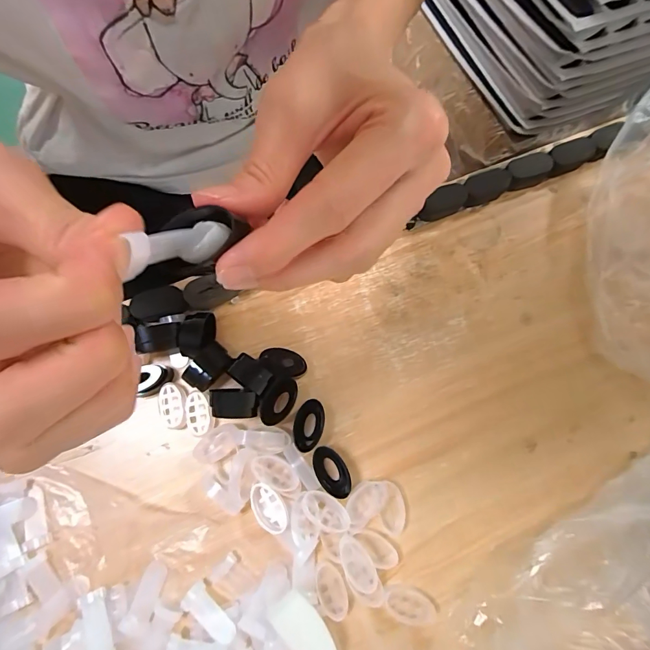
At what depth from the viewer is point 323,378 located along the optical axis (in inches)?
10.98

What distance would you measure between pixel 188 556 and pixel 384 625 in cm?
13.3

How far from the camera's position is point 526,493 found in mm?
260

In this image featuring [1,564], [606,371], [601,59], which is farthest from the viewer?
[601,59]

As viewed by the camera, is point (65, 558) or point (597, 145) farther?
point (597, 145)

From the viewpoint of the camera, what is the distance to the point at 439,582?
0.813 ft

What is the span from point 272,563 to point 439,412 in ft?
0.498

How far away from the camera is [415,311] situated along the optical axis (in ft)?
0.967

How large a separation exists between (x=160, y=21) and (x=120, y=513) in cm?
28.8

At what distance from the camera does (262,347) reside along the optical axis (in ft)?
0.942

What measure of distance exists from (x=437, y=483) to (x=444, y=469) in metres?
0.011

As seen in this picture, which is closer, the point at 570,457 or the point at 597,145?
the point at 570,457

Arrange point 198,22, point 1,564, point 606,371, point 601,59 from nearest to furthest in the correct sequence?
point 198,22 < point 1,564 < point 606,371 < point 601,59

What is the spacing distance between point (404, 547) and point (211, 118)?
319mm

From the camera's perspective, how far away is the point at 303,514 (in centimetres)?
24.7

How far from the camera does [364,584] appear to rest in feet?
0.768

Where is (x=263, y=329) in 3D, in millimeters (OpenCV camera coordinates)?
(-46, 4, 290)

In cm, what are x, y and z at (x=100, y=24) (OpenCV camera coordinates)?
(-11.0, -14.7, 18.7)

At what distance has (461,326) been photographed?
0.960 ft

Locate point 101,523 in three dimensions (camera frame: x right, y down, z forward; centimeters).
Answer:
(-14.6, 13.0, 25.0)

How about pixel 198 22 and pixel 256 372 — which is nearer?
pixel 198 22

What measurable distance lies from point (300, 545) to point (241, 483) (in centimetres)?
5.5

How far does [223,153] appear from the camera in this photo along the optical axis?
318 mm
